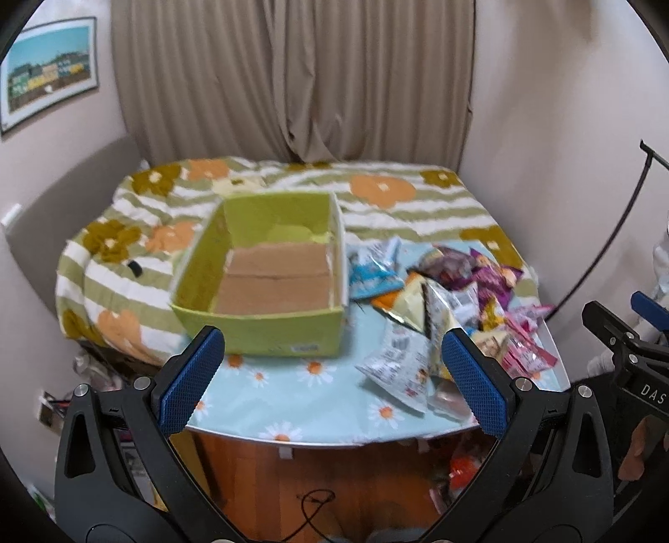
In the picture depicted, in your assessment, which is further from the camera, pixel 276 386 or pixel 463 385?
pixel 276 386

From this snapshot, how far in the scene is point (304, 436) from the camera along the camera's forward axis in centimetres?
30.1

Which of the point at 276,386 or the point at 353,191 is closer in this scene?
the point at 276,386

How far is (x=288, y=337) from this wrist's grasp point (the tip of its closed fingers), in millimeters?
245

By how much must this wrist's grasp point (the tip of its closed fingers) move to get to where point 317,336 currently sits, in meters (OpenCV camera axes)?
(-0.023, 0.078, 0.224)

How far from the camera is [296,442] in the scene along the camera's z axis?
0.961 ft

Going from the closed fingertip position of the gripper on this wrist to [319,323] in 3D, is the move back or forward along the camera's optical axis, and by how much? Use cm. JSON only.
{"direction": "forward", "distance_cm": 20.8}

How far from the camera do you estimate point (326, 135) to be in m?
1.39

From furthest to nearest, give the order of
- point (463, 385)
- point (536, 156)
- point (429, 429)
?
point (536, 156) → point (429, 429) → point (463, 385)

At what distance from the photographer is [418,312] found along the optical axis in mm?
405

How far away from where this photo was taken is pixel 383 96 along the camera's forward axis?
4.210ft

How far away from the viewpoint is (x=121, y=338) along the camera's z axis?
669 mm

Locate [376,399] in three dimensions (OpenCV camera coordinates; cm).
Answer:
(6.6, 21.8, 34.9)

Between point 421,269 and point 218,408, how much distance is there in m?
0.43

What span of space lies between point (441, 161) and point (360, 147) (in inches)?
21.88

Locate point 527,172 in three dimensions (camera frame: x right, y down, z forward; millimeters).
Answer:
(869, -376, 868)

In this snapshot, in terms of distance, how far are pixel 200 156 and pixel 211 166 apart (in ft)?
0.92

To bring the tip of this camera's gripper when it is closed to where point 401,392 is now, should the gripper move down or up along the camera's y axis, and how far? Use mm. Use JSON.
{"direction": "down", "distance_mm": 150}

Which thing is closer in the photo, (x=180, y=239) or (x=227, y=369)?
(x=227, y=369)

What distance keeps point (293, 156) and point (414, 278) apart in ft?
4.43

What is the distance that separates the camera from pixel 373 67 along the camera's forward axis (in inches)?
45.64

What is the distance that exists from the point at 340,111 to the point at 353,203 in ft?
2.11

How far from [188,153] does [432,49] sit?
5.495 feet

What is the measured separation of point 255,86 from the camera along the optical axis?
1.21 metres

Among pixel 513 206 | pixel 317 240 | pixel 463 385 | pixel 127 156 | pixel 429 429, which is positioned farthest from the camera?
pixel 127 156

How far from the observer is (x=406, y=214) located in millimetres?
1061

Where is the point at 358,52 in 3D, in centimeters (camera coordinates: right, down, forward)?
(13.2, -110.8, 106.9)
